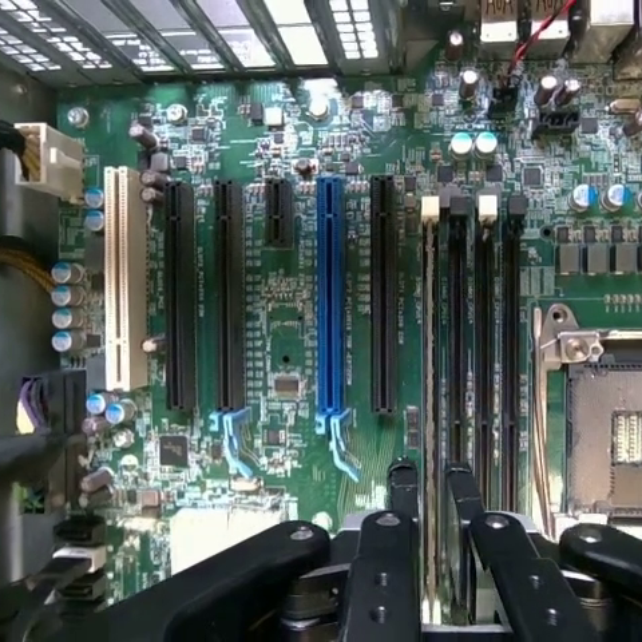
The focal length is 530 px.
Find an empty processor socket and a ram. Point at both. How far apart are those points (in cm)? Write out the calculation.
Empty processor socket: at (633, 428), depth ≈ 20.0 cm
Ram: at (431, 401), depth ≈ 20.3 cm
Difference across the image ≈ 7.8 cm
Depth difference = 20.3 - 20.0 = 0.3 cm
Distance = sqrt(difference across the image^2 + depth difference^2) = sqrt(7.8^2 + 0.3^2) = 7.8 cm
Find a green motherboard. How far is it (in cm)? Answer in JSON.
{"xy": [280, 336], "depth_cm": 21.0}
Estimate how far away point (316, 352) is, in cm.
20.9
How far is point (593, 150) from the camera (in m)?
0.200
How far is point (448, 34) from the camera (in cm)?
19.6
